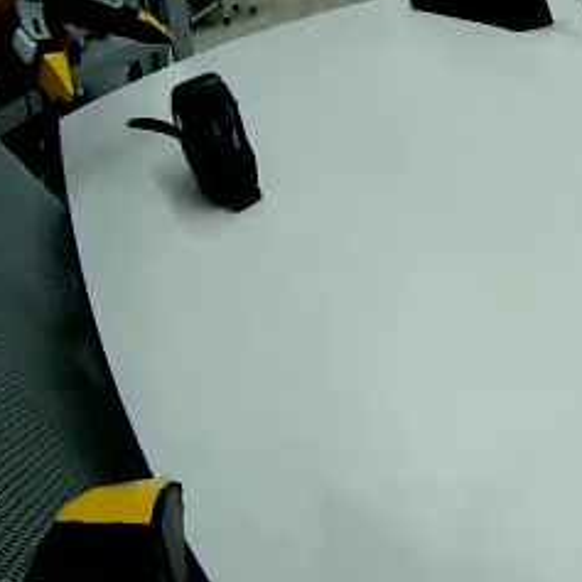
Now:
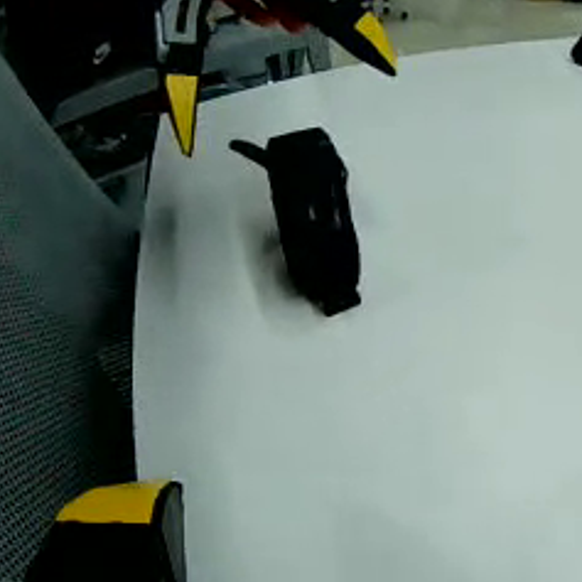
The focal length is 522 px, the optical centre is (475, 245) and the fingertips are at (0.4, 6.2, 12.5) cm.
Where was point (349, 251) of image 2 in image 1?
[249, 164]
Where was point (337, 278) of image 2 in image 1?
[241, 184]
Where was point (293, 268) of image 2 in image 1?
[203, 185]
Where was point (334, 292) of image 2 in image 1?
[240, 192]
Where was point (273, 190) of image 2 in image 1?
[179, 131]
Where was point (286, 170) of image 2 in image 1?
[187, 107]
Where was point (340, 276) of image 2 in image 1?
[243, 183]
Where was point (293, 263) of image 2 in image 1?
[203, 182]
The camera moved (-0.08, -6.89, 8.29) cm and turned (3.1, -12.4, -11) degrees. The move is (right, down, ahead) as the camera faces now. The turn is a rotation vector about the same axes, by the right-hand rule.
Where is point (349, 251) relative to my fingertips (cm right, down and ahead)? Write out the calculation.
Match in image 1: (249, 164)
Lens distortion: too large to triangulate
Estimated depth: about 30.0 cm
Right of the camera: about -7.4 cm
Down from the camera: about 0.3 cm
From the fingertips = (right, down, depth) - fingertips = (-7.4, 0.3, 30.0) - (0.4, 6.2, 12.5) = (-7.8, -5.9, 17.5) cm
Would the fingertips close on that exact spot? no
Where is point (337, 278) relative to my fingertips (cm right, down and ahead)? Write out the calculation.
Match in image 1: (241, 184)
Lens distortion: too large to triangulate
Estimated depth: about 29.9 cm
Right of the camera: about -8.1 cm
Down from the camera: about 1.9 cm
From the fingertips = (right, down, depth) - fingertips = (-8.1, 1.9, 29.9) - (0.4, 6.2, 12.5) = (-8.5, -4.3, 17.4) cm
Would the fingertips close on that exact spot? no
